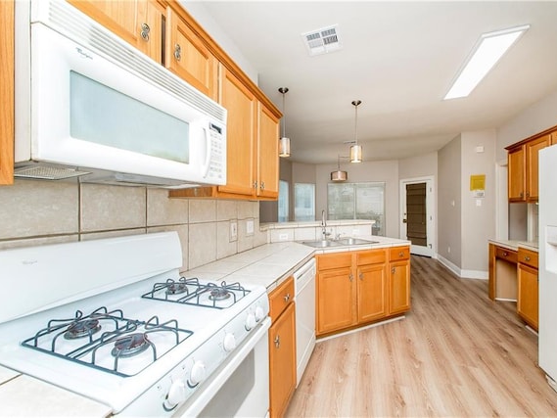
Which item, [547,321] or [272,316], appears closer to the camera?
[272,316]

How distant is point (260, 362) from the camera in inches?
45.7

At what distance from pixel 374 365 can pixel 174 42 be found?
2.43 meters

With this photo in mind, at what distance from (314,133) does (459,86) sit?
7.42 ft

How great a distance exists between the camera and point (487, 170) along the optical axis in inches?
180

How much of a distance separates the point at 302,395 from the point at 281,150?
87.0 inches

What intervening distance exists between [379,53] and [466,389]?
2573mm

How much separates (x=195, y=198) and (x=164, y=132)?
2.19 ft

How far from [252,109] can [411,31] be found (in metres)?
1.33

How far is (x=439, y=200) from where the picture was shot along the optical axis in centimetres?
600

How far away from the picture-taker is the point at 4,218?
768mm

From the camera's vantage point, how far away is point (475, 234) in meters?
4.65

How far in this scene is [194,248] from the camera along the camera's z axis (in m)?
1.63

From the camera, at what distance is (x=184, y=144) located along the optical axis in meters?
0.99

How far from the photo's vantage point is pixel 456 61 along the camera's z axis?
242 cm

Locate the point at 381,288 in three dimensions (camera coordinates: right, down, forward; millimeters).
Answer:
(1031, 798, 2767)

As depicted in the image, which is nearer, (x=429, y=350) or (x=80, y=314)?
(x=80, y=314)

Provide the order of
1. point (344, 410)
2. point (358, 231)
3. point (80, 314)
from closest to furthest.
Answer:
point (80, 314) < point (344, 410) < point (358, 231)

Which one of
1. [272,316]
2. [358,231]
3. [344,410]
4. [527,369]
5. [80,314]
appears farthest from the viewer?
[358,231]

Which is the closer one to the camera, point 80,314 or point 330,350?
point 80,314

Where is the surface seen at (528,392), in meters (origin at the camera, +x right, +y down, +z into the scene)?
(1.63, 1.19, 1.81)

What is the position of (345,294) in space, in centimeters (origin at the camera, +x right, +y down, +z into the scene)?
(61, 79, 254)

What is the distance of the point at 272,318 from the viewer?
133cm
